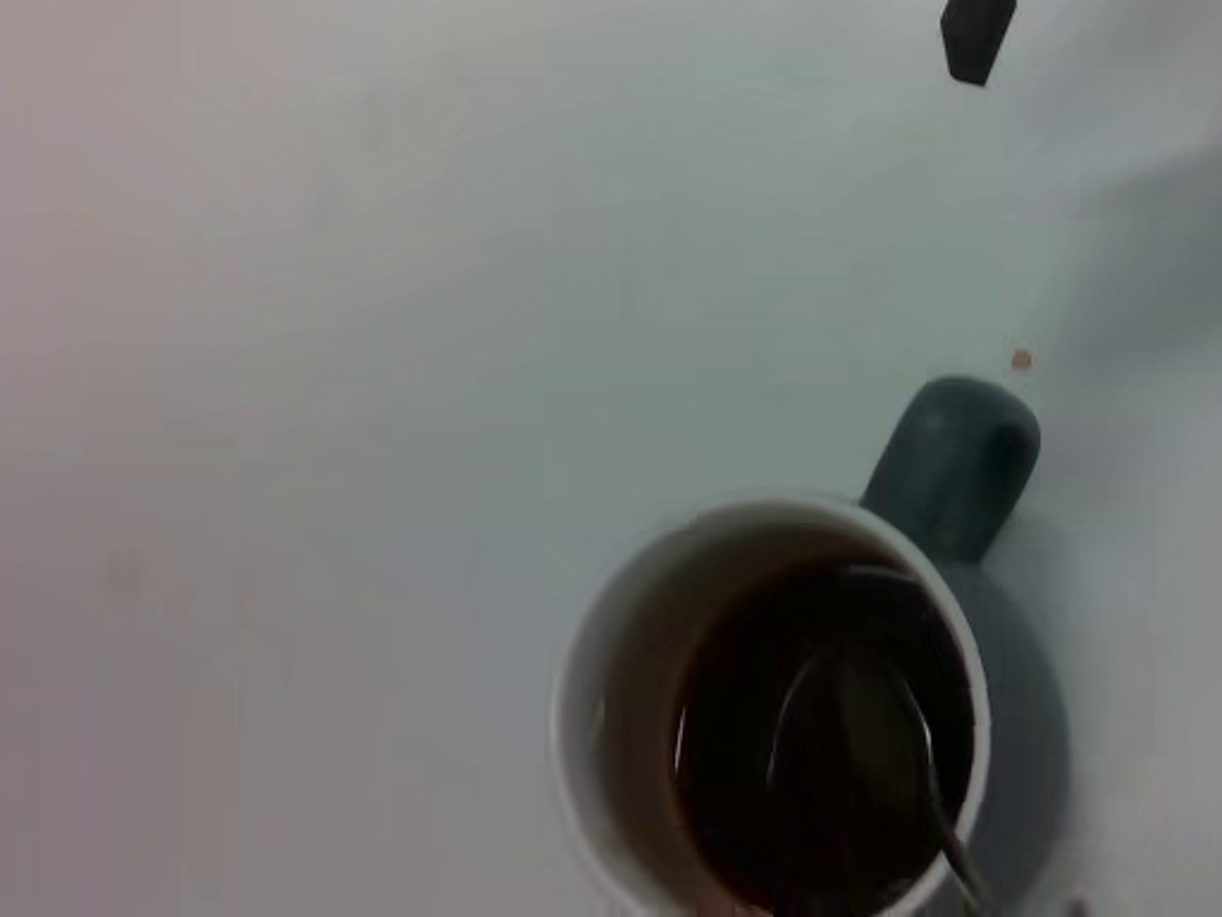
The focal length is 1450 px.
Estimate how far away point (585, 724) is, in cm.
26.8
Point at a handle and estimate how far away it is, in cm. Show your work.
Pixel: (953, 469)
Opposite edges: (892, 435), (1018, 498)
Apparent span = √((1018 - 892)² + (498 - 435)²) = 141 px
Real span ≈ 2.6 cm
Distance from the camera = focal length · real span / apparent span = 1450 · 2.6 / 141 = 26.7 cm
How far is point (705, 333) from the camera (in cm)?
36.8
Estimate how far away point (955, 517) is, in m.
0.263
